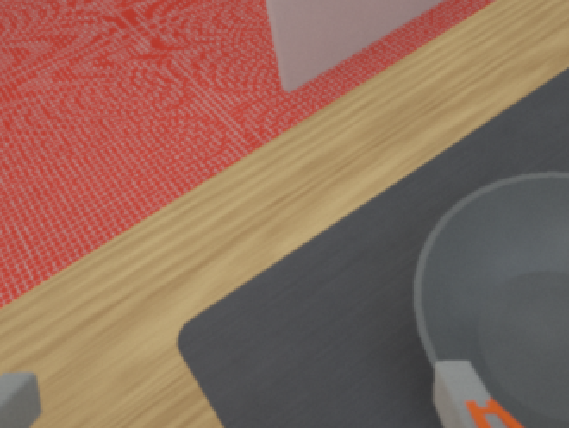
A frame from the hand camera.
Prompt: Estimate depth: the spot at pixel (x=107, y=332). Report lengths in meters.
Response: 0.268 meters

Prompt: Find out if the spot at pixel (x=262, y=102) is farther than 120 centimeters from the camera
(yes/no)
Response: yes

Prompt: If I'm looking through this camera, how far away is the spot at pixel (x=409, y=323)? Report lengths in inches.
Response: 9.7 inches

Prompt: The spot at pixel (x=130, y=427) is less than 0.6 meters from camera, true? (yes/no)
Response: yes

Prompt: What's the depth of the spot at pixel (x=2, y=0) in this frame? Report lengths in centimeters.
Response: 222.3 centimeters

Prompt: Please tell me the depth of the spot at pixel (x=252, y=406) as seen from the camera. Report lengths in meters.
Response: 0.236 meters

